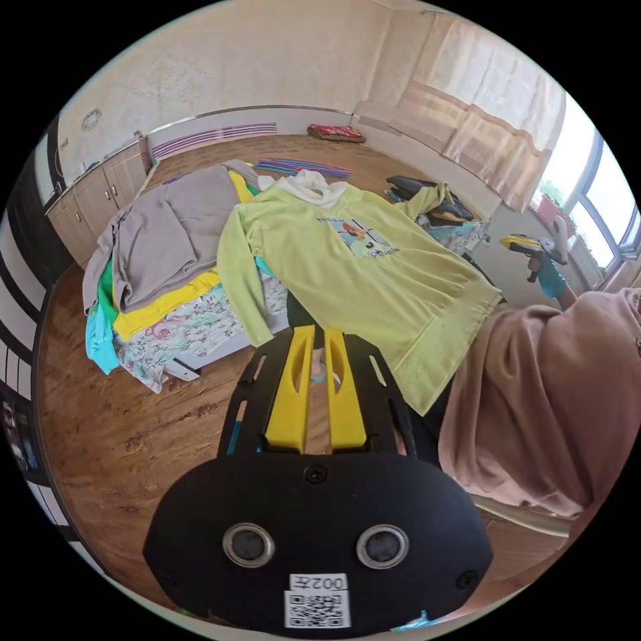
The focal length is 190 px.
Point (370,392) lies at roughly 0.077 m from the camera.
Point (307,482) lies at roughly 0.043 m from the camera.
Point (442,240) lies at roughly 0.982 m from the camera.
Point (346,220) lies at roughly 0.604 m from the camera.
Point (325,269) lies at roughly 0.450 m from the camera.
